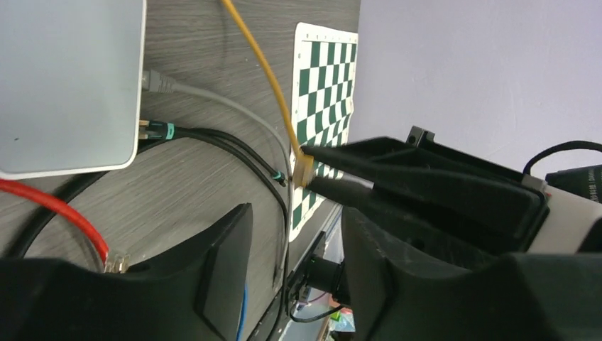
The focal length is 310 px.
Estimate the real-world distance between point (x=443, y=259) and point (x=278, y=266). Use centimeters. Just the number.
36.9

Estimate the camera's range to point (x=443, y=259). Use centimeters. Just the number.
16.7

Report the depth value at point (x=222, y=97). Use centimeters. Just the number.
26.7

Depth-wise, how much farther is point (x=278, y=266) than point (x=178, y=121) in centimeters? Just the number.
26.4

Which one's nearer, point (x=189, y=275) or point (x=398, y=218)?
point (x=189, y=275)

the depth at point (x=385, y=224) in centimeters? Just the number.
17.4

